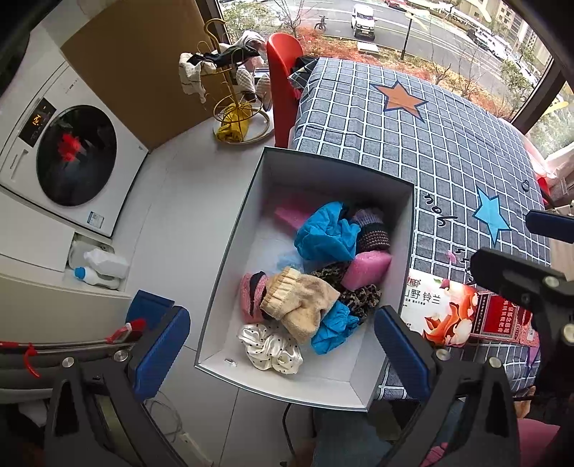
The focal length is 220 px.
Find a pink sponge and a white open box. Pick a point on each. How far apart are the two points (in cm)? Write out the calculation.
Pink sponge: pixel (369, 269), depth: about 24.0 cm
White open box: pixel (229, 259), depth: about 24.4 cm
Gap in the image plane: about 16.1 cm
Depth gap = 24.4 - 24.0 = 0.4 cm
Distance = sqrt(gap in the image plane^2 + depth gap^2) = sqrt(16.1^2 + 0.4^2) = 16.1 cm
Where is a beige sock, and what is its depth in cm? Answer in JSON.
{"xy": [305, 305], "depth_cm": 23.6}
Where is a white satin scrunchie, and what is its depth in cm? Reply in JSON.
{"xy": [272, 348], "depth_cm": 24.2}
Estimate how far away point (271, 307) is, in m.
0.22
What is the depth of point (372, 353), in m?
0.21
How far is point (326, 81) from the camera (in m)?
0.33
